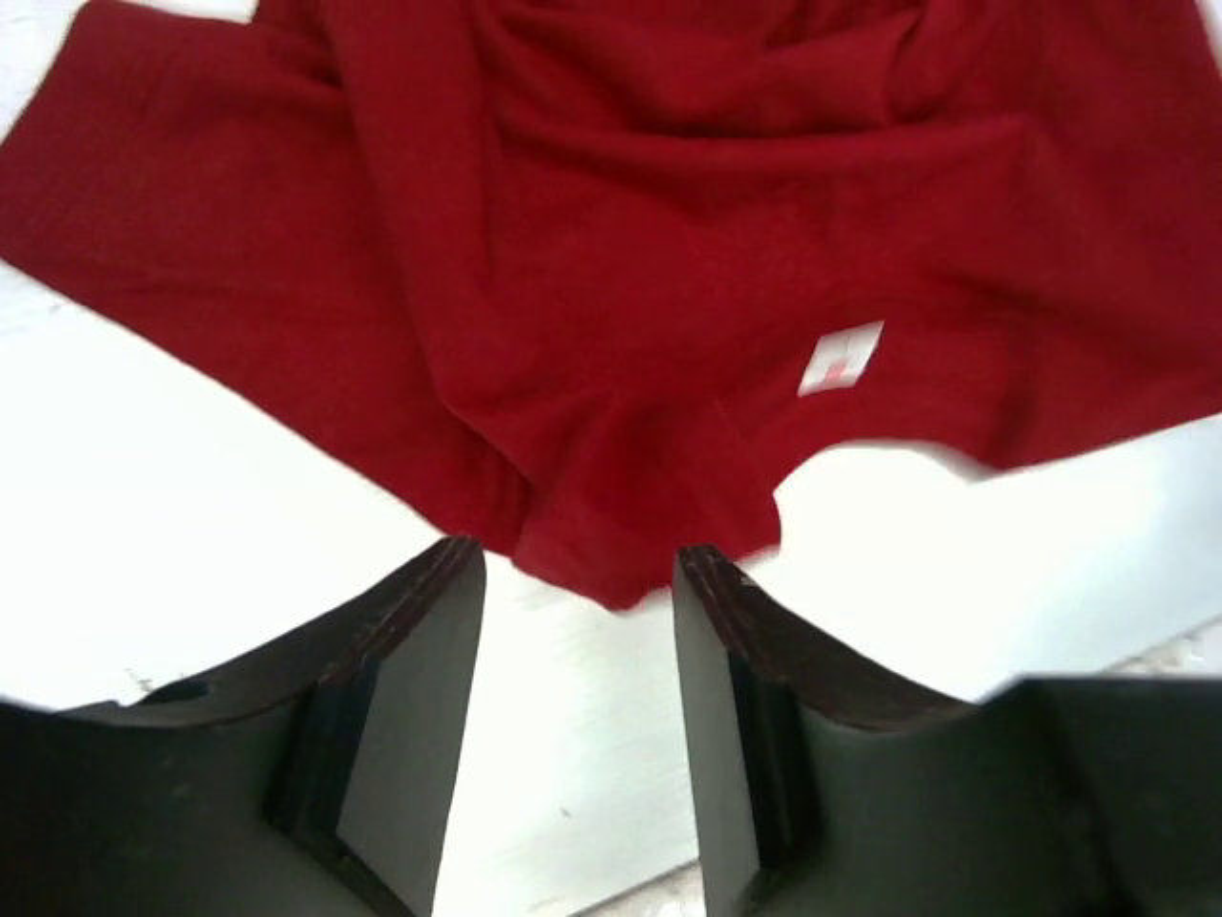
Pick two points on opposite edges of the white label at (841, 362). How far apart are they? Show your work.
Actual span ≈ 2.2 cm
Edges: (834, 333), (847, 386)
Apparent span = √((847 − 834)² + (386 − 333)²) = 55 px
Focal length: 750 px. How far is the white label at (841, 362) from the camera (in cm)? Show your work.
Distance = focal length × actual span / apparent span = 750 × 2.2 / 55 = 30.0 cm
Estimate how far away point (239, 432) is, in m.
0.248
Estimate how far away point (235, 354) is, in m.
0.244
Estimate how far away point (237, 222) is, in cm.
23.9
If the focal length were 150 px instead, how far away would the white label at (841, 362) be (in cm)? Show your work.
Distance = focal length × actual span / apparent span = 150 × 2.2 / 55 = 6.0 cm
